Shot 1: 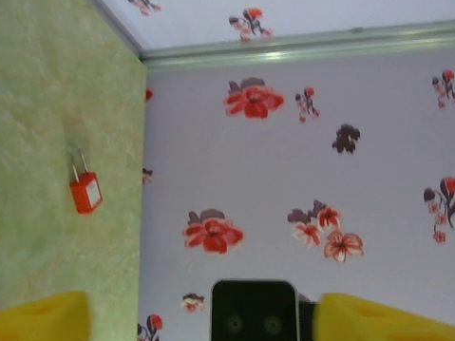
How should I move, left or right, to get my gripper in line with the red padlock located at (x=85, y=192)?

Left!

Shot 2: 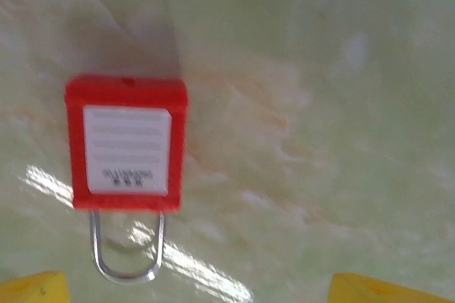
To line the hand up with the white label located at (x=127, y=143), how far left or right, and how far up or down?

You'd go 2.4 cm to the left and 2.5 cm up.

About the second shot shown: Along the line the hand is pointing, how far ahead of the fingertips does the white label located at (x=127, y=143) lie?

Estimated 3.0 cm.

